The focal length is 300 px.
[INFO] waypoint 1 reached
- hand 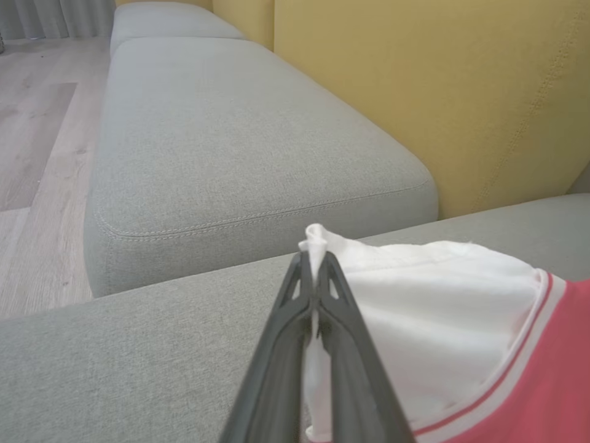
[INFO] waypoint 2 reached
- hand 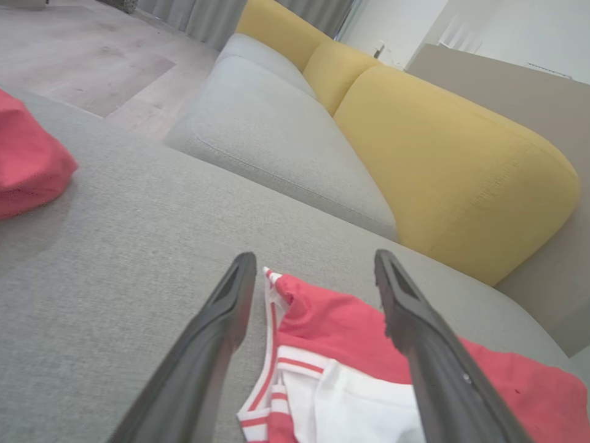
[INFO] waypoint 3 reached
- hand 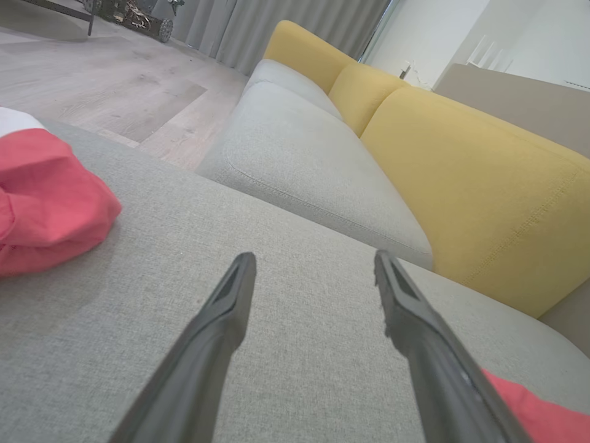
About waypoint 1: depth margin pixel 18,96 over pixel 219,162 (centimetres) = 109
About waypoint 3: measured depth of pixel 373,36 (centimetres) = 325
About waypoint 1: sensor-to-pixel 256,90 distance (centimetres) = 69
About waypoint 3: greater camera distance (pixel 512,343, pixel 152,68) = pixel 152,68
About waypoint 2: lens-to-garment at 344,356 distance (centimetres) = 22
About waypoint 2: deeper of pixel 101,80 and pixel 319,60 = pixel 319,60
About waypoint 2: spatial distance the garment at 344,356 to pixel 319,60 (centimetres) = 240
